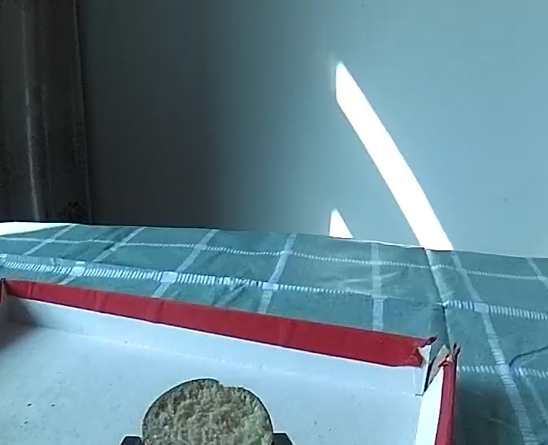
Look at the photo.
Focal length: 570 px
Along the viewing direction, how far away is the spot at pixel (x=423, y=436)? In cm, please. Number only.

27.2

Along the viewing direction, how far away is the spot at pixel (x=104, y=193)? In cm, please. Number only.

137.0

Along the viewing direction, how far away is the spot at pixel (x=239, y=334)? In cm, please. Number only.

34.8

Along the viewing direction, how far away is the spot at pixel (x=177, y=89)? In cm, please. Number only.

123.8

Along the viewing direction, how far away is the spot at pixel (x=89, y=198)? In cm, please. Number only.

138.1

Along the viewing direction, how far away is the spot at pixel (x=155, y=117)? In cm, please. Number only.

127.2

